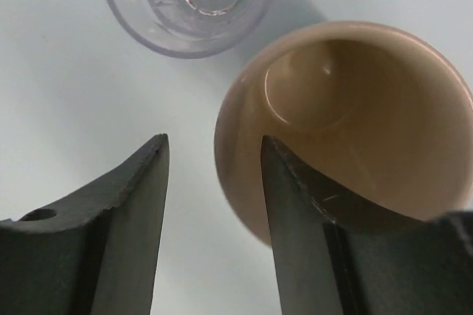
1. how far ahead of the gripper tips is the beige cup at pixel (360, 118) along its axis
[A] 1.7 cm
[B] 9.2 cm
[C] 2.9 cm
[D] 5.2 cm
D
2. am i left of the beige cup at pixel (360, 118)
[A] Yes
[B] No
A
